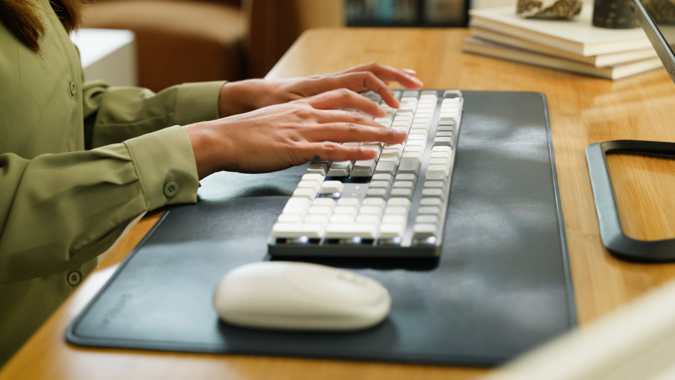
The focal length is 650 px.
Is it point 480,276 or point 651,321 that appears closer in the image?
point 651,321

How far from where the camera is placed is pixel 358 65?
0.98m

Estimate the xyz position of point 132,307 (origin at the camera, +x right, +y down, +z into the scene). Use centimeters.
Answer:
(-13, 8, 42)

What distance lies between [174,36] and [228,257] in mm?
1689

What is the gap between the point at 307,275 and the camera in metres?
0.39

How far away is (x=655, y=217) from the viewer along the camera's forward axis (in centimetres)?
54

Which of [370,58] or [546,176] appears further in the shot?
[370,58]

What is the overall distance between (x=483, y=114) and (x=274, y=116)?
0.29m

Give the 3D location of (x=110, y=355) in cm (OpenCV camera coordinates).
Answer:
(-13, 10, 38)

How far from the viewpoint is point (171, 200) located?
1.88 ft

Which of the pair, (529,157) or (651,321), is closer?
(651,321)

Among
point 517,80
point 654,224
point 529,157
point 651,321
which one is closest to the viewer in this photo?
point 651,321

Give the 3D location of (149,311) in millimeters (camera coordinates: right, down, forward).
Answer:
(-120, 78, 418)

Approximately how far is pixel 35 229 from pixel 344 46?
2.53ft

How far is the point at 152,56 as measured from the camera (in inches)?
80.3

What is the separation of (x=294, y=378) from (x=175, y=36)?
1833mm

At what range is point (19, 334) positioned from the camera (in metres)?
0.69

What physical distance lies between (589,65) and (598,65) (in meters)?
0.02

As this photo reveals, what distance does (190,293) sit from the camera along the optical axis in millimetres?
435

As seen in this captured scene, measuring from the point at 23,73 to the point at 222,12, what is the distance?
1.59m

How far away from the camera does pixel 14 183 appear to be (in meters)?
0.51

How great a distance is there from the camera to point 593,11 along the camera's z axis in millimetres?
1052

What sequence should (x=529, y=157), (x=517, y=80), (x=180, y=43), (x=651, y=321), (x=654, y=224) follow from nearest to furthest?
1. (x=651, y=321)
2. (x=654, y=224)
3. (x=529, y=157)
4. (x=517, y=80)
5. (x=180, y=43)
